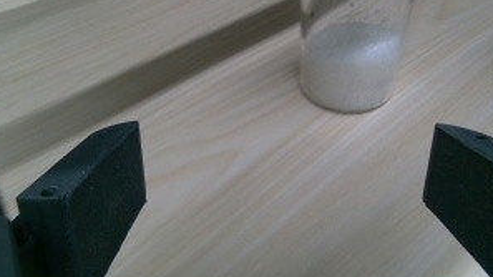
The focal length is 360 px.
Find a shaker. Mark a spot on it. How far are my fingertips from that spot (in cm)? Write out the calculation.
Where the fingertips would meet: pixel (283, 148), depth ≈ 11.4 cm
Shaker: pixel (364, 25), depth ≈ 22.3 cm
Forward = object depth - fingertip depth = 22.3 - 11.4 = 10.9 cm
Right of the fingertips ≈ 6.0 cm
Down from the fingertips ≈ -6.9 cm
Total distance = √(forward² + right² + down²) = √(10.9² + 6.0² + (-6.9)²) = 14.2 cm
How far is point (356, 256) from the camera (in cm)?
18.2
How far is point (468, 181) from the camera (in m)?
0.085
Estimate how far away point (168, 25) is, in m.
0.372
